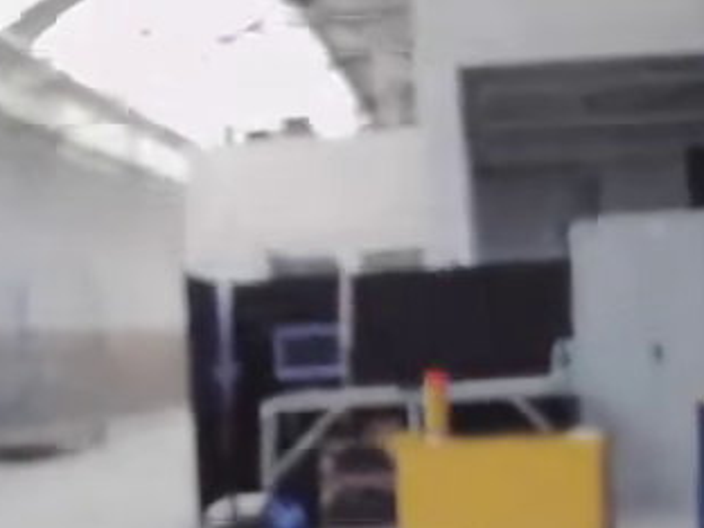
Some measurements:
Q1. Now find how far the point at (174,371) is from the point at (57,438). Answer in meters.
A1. Approx. 1.66 metres.

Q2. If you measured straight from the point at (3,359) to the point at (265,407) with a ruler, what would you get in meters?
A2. Approx. 2.44 metres.

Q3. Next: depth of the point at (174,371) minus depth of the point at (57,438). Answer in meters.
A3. Approx. 1.47 metres.

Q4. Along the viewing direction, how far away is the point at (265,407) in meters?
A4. Approx. 6.63 metres.

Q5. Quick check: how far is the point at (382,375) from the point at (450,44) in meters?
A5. Approx. 1.95 metres.

